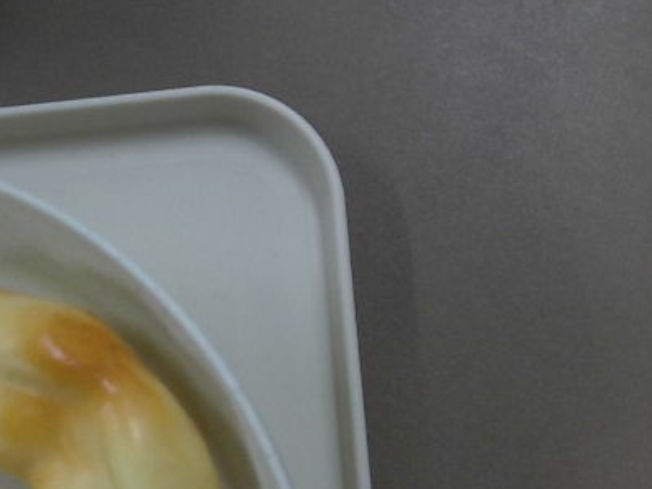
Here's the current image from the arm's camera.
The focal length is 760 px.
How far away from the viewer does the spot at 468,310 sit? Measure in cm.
It's about 20.5 centimetres away.
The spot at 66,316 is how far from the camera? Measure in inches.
Roughly 6.5 inches.
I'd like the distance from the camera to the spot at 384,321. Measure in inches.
I'd estimate 8.1 inches.
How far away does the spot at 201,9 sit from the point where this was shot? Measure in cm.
Estimated at 22.2 centimetres.
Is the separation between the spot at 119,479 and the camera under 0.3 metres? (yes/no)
yes
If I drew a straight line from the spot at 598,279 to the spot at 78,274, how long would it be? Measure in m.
Roughly 0.134 metres in a straight line.
